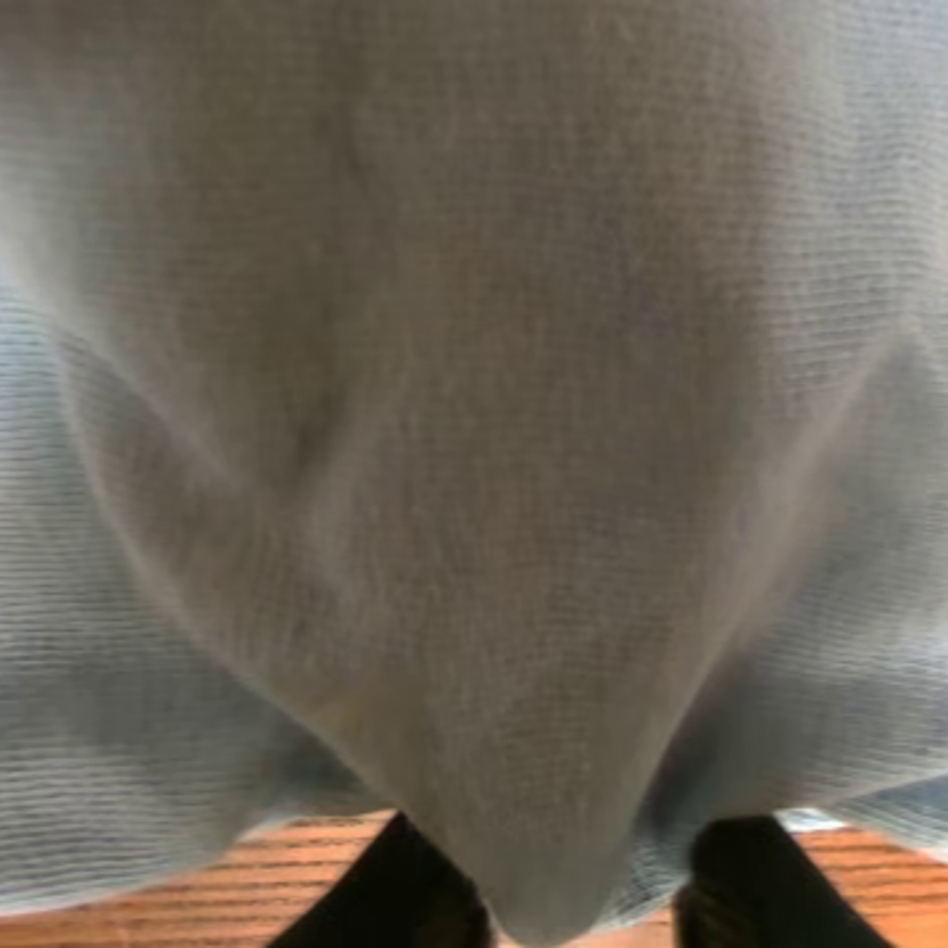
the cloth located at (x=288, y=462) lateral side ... left
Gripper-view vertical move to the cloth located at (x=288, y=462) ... up
